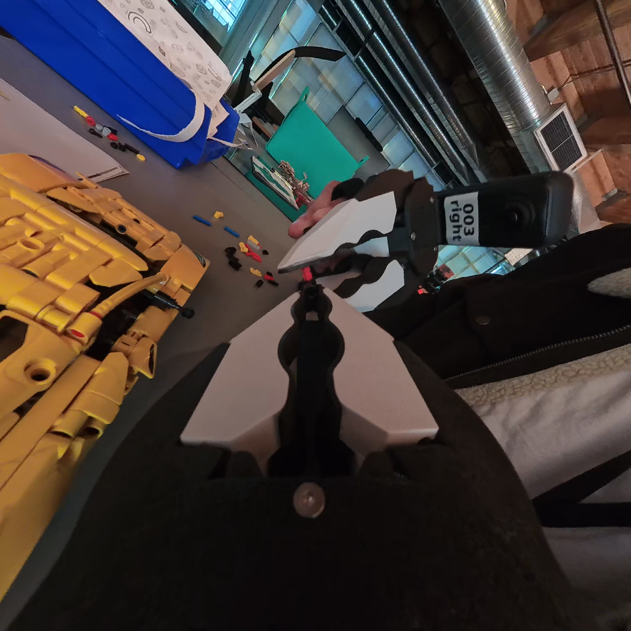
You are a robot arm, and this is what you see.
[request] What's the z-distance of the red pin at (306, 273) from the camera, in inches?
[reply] 5.6
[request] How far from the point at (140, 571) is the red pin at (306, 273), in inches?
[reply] 4.8
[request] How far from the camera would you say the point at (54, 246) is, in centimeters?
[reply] 11.1
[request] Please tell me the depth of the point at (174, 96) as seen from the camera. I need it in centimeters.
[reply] 34.7
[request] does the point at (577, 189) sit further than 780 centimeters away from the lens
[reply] No.
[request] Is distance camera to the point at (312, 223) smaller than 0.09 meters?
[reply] No.
